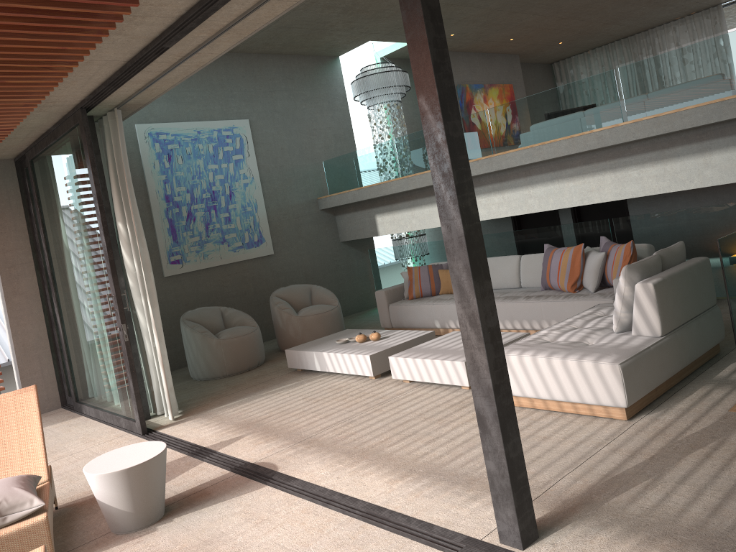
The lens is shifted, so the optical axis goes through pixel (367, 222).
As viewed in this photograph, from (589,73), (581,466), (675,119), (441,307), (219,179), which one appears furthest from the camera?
(589,73)

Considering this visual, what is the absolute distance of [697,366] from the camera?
14.9 feet

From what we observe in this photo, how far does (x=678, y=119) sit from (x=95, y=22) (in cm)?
501

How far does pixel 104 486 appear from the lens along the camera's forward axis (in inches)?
141

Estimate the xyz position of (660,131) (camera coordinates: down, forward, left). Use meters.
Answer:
(-0.87, 6.02, -2.78)

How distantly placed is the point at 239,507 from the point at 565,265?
402cm

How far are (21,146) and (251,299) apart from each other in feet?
12.1

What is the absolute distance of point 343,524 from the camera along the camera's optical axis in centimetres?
327

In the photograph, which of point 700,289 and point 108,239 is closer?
point 700,289

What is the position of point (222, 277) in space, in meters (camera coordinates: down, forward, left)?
(0.78, 8.95, 2.05)

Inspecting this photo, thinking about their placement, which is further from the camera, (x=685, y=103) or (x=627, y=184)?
(x=627, y=184)

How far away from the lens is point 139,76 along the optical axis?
506 centimetres

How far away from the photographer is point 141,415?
5560 millimetres

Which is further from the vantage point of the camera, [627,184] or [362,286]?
[362,286]

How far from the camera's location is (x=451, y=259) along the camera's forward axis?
9.04 feet

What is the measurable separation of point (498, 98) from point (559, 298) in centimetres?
739

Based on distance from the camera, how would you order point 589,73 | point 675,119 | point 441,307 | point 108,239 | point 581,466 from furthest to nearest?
1. point 589,73
2. point 441,307
3. point 675,119
4. point 108,239
5. point 581,466

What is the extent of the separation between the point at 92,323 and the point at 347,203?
173 inches

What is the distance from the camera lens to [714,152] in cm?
597

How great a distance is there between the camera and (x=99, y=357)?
243 inches

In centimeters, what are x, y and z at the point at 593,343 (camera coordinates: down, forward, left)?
(84, 438, -156)

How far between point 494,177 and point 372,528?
17.7 ft

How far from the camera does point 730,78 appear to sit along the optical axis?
5.71 meters
